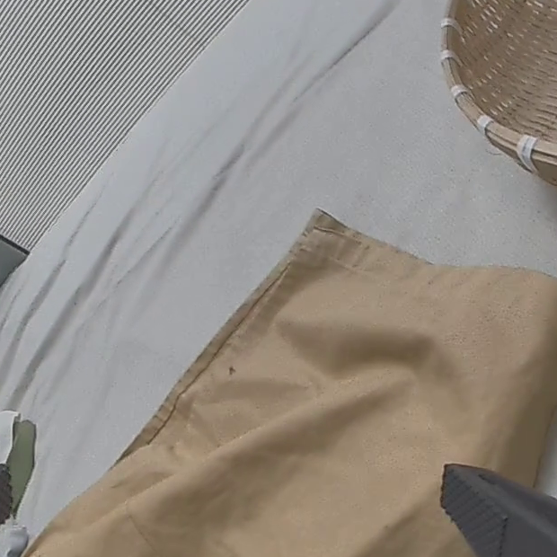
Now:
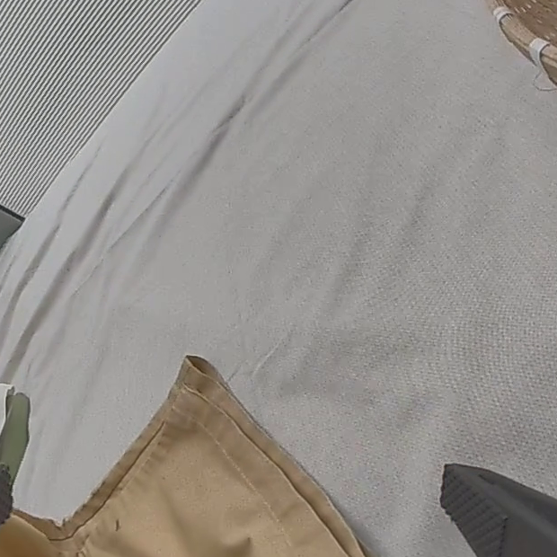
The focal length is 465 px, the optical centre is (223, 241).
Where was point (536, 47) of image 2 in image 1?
[482, 123]
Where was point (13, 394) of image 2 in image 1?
[20, 421]
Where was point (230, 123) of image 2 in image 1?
[230, 170]
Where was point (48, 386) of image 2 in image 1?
[54, 414]
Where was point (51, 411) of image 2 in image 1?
[57, 438]
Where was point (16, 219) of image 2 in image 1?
[21, 253]
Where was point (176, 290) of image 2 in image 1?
[178, 324]
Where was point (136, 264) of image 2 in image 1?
[140, 300]
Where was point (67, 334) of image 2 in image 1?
[74, 364]
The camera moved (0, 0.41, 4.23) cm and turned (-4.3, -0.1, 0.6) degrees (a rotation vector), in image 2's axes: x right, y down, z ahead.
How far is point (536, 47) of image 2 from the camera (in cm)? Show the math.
Same point in image 1: (482, 123)
Lens distortion: too large to triangulate
Estimated depth ~ 15.3 cm
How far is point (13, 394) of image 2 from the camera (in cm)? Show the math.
Same point in image 1: (20, 421)
Lens distortion: too large to triangulate
Estimated depth ~ 64.9 cm
